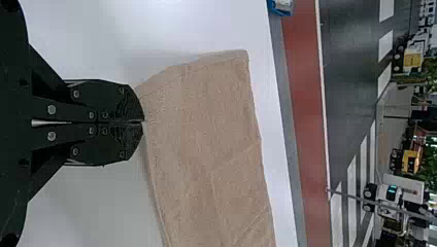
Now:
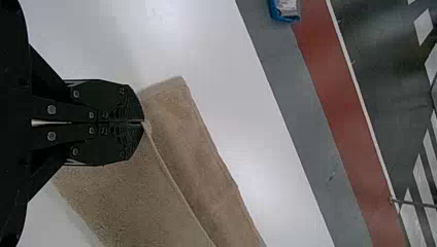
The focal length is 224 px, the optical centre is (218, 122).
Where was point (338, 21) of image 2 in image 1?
[321, 23]
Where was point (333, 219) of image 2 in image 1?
hidden
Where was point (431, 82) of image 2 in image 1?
[378, 96]
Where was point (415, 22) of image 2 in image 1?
[380, 40]
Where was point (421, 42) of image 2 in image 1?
[380, 59]
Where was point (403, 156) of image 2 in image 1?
[343, 155]
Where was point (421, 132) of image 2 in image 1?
[361, 135]
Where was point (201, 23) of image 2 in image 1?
[241, 25]
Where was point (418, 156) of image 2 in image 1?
[354, 157]
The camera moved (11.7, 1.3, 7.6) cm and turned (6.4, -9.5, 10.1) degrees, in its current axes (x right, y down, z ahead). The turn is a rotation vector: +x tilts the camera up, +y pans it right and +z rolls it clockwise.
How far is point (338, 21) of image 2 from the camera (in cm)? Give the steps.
Same point in image 1: (321, 23)
Lens distortion: small
With the camera's turn undone = (321, 23) rotated by (-6.4, 9.5, -10.1) degrees = (345, 24)
Disparity in x = 345 − 338 = 7 px, too small to triangulate
Depth by eye ≈ 257.2 cm
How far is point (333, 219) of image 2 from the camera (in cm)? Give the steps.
Same point in image 1: hidden, so can't triangulate
Depth by eye ≈ 198.9 cm
